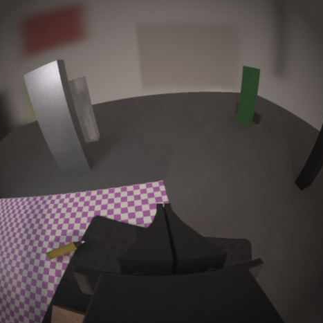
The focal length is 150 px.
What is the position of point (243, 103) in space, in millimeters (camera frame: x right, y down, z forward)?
(1405, -985, 2214)

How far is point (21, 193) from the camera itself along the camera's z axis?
129.5cm

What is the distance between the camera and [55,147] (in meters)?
1.314

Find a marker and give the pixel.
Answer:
[63,249]

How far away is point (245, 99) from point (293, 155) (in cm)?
118.4

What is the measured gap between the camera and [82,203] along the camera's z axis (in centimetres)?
37.1

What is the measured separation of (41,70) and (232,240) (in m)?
1.613

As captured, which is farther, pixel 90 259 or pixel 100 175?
pixel 100 175

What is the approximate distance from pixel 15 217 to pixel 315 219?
2.105 meters

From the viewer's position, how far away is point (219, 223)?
41.18 inches

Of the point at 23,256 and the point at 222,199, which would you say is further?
the point at 222,199

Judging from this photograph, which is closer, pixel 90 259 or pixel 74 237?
pixel 90 259

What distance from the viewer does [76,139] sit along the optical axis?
1.323 metres

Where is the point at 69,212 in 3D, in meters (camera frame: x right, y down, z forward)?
(-0.250, 0.139, 0.347)

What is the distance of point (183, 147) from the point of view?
74.12 inches

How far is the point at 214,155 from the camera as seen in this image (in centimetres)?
171.0

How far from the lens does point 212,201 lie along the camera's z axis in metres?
1.222

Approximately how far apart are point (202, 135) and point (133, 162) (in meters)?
1.073
